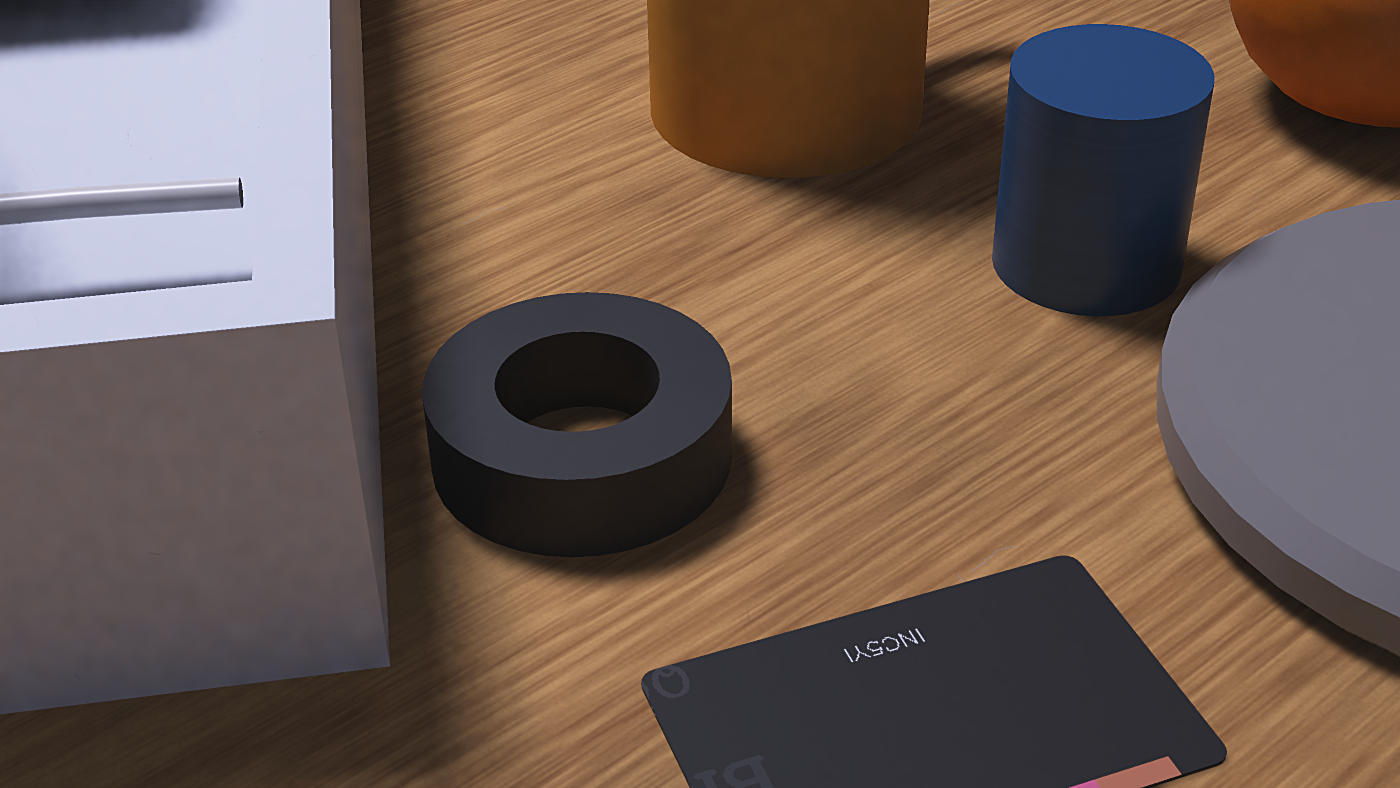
**Can you measure the card at (940, 696) to the cylinder at (1100, 167)? Answer in a sentence.**
It's about 12.6 centimeters.

**The cylinder at (1100, 167) — depth? Tell me briefly.**
39.5 centimeters from the camera.

**How far off is the card at (940, 696) from whoever took this picture? Answer in a sentence.**
It's about 32.8 centimeters away.

**I'm trying to tell which is farther from the camera, pixel (663, 489) or pixel (149, 429). Answer in a sentence.**
That's pixel (663, 489).

**Which has more distance from the camera: pixel (174, 457) or pixel (6, 142)? Tell me briefly.**
Farther: pixel (6, 142)

**please estimate depth for pixel (1064, 170)
Tell me briefly.**
39.9 centimeters, roughly.

**How far apart, point to point, are pixel (149, 429) and pixel (663, 489)? Answer in a sentence.**
I get 9.8 centimeters.

